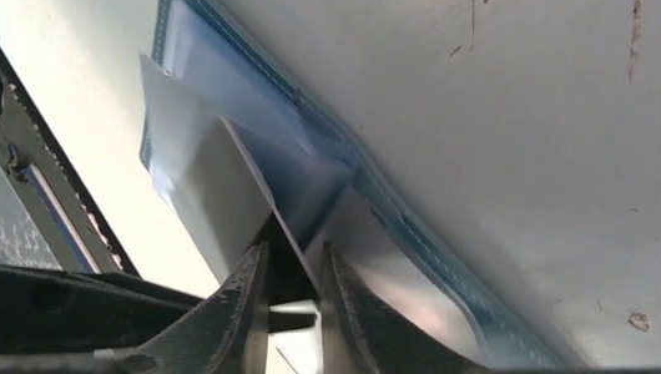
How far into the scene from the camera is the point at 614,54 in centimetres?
9.3

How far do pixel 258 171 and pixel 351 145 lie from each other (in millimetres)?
26

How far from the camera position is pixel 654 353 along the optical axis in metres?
0.110

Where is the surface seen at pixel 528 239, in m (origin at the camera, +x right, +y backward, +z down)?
(0.043, -0.120, 0.012)

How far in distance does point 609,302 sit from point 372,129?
0.213 ft

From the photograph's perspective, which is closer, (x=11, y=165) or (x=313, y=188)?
(x=313, y=188)

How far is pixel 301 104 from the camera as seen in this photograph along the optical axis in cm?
14.6

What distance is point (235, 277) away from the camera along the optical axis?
117mm

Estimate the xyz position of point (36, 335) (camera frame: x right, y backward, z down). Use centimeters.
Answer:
(-6.8, -12.0, 3.5)

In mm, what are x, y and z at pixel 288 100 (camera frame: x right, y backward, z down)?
(-12, -145, -23)

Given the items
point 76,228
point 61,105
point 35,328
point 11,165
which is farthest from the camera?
point 11,165

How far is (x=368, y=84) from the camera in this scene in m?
0.132

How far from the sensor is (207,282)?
0.804ft

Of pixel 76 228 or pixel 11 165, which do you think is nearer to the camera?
pixel 76 228

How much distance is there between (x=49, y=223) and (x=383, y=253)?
1.047ft

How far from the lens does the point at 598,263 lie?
11.1 centimetres

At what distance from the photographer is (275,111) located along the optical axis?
14.6cm

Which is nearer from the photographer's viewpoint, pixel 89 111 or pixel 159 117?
pixel 159 117

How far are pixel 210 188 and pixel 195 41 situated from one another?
0.045 metres

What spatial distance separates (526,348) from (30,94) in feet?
0.983

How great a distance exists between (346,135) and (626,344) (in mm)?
80

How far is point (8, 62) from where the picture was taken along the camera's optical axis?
31.4 centimetres

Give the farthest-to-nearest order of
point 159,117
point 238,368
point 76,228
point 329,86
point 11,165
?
point 11,165
point 76,228
point 159,117
point 329,86
point 238,368
